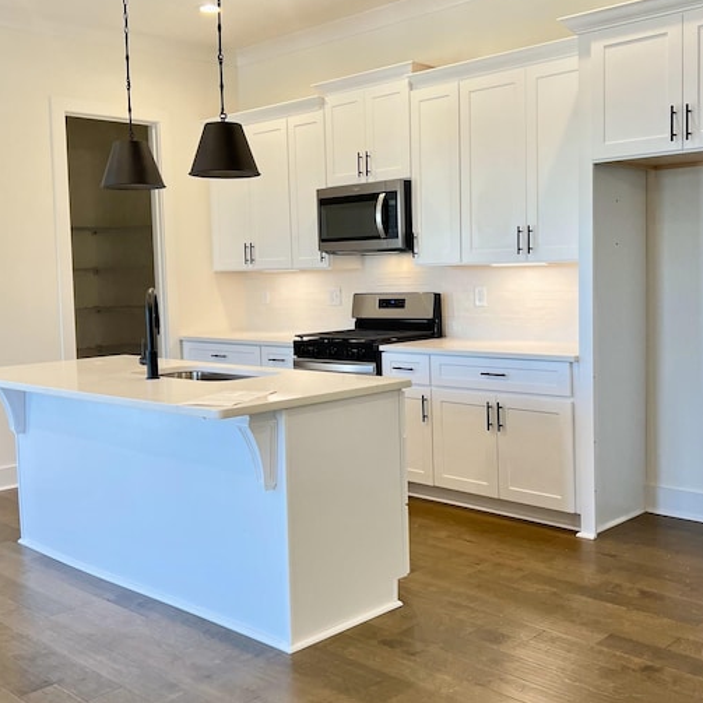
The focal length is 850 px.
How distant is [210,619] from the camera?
3195 millimetres

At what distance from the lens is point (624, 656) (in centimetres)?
274

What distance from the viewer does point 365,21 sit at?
5383mm

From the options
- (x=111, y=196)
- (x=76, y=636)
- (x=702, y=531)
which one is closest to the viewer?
(x=76, y=636)

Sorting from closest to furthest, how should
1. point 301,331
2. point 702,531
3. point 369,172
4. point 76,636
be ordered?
point 76,636 < point 702,531 < point 369,172 < point 301,331

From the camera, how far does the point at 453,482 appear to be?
14.7 feet

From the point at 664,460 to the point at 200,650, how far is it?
2.51m

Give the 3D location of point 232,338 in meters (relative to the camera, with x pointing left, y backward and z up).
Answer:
(0.79, -5.71, 0.09)

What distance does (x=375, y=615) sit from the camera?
10.4ft

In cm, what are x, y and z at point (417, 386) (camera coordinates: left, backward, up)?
(-35, -458, -19)

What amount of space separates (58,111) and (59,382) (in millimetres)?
2626

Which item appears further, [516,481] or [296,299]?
[296,299]

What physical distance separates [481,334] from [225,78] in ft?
9.51

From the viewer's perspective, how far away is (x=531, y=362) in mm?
4070

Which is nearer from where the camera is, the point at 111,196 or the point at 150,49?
the point at 150,49

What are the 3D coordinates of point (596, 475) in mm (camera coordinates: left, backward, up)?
(-1129, -3911, -574)

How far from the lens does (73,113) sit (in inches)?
218

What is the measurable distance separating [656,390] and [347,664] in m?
2.29

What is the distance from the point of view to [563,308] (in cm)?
459

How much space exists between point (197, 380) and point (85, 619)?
97 cm

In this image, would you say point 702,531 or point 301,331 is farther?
point 301,331

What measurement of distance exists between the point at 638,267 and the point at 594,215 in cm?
49

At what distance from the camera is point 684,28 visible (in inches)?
135
